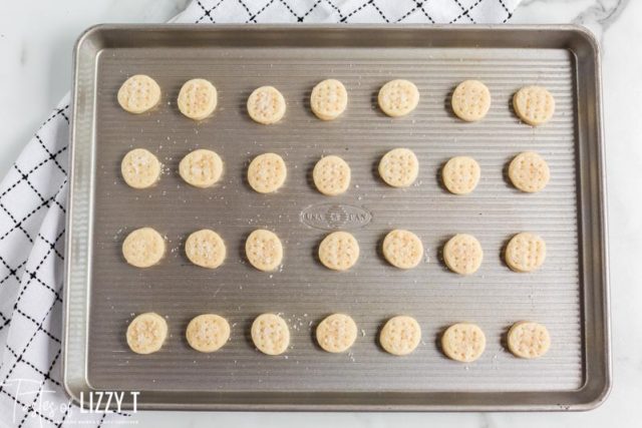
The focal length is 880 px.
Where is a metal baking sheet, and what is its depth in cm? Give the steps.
Pixel: (356, 214)
Edge pixels: (71, 214), (605, 226)
Apparent span = √((605 − 71)² + (226 − 214)²) = 534 px
True span ≈ 46.0 cm
Distance from the camera = focal length × true span ÷ apparent span = 880 × 46.0 ÷ 534 = 75.8 cm
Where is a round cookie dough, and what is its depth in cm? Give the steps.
Pixel: (208, 333)
Edge pixels: (185, 336), (229, 328)
Apparent span = √((229 − 185)² + (336 − 328)²) = 45 px
True span ≈ 3.8 cm
Distance from the camera = focal length × true span ÷ apparent span = 880 × 3.8 ÷ 45 = 74.3 cm
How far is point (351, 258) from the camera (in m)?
0.747
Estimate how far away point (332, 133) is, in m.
0.765
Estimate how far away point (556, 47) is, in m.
0.773
